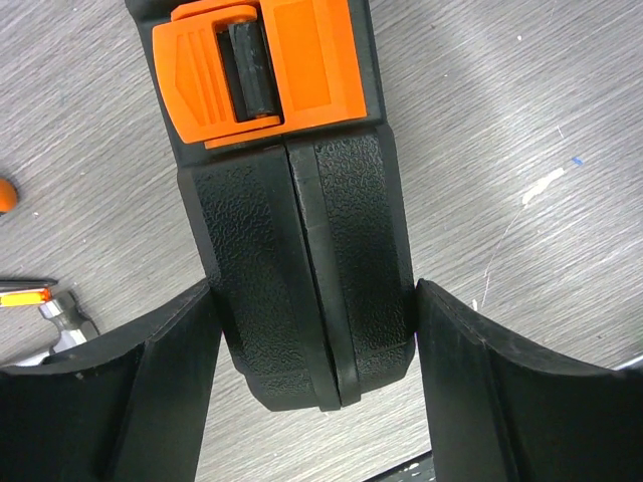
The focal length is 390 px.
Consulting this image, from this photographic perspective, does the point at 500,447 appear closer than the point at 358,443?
Yes

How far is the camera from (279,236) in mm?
116

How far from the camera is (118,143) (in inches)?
9.84

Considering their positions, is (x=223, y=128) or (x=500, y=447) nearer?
(x=500, y=447)

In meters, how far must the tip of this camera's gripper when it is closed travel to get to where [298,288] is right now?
0.03

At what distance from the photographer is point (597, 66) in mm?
237

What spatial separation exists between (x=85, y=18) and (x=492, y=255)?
0.30 meters

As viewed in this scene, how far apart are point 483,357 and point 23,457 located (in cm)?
7.8

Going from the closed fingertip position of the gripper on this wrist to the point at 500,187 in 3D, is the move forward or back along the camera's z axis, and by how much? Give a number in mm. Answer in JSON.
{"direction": "forward", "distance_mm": 106}

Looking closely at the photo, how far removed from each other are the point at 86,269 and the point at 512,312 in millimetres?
301

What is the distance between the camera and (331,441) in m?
0.31

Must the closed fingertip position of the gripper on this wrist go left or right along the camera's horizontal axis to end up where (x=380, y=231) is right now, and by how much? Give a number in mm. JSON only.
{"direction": "right", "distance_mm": 20}

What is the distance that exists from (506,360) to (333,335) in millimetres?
61

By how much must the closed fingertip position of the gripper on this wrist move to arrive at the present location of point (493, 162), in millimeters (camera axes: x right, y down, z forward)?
(113, -69, 102)

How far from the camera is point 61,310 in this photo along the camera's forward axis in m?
0.26

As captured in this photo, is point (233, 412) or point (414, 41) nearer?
point (414, 41)

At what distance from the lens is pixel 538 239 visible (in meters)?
0.27

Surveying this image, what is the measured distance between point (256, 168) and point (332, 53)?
0.04 meters

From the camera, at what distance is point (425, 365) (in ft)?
0.39

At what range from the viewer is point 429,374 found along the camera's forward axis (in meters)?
0.11

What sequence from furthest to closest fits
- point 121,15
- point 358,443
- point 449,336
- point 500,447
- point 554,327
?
point 358,443 → point 554,327 → point 121,15 → point 449,336 → point 500,447

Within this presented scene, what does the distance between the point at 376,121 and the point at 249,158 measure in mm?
38

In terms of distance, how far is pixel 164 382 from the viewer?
0.09 m

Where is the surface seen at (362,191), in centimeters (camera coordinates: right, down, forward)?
(1.2, -1.5, 11.6)

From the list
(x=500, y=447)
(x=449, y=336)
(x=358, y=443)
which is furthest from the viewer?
(x=358, y=443)

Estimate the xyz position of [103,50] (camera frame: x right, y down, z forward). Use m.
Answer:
(-0.132, -0.117, 0.236)

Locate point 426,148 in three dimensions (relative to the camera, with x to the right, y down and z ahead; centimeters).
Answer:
(6.7, -6.0, 25.0)
